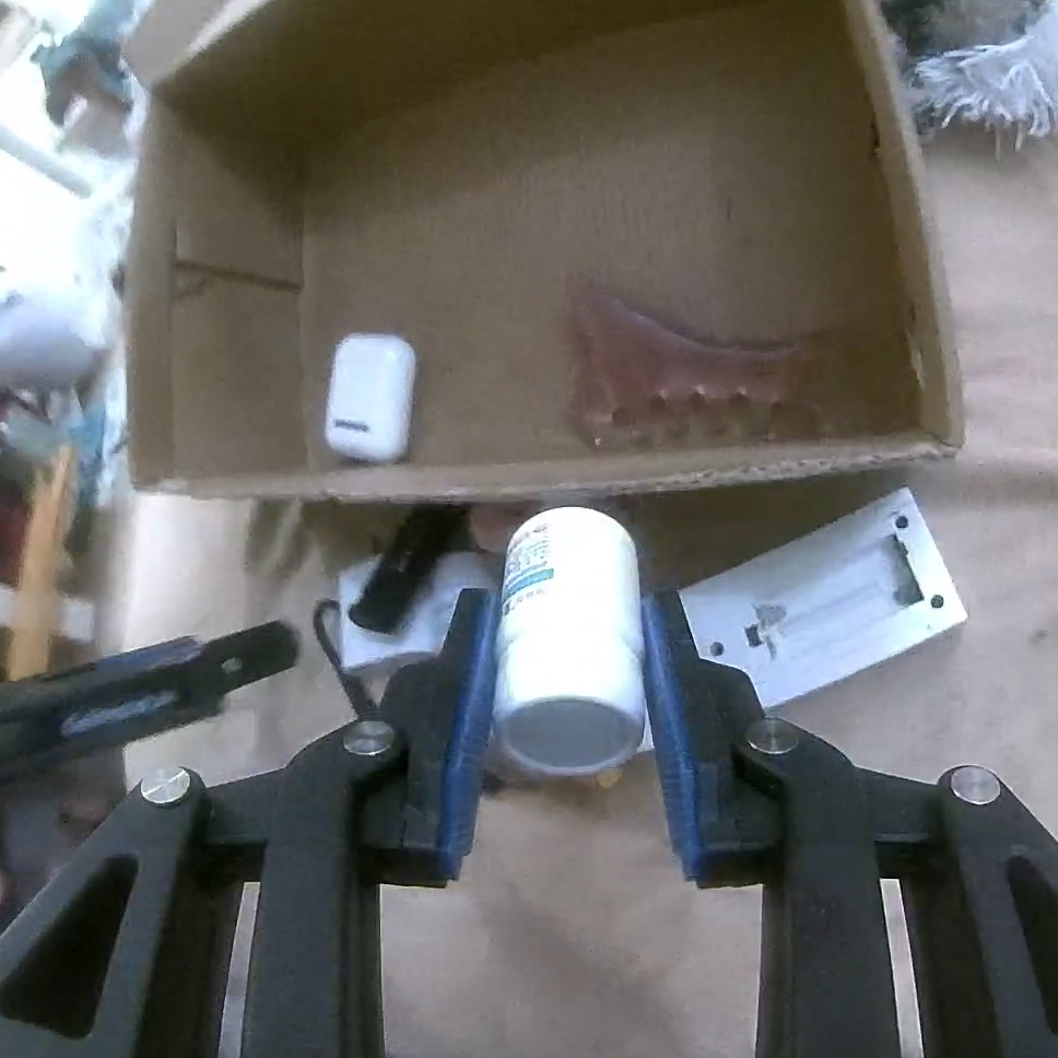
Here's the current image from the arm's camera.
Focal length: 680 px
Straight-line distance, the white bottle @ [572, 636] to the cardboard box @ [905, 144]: 11.4 cm.
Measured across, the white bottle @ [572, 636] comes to 2.4 cm.
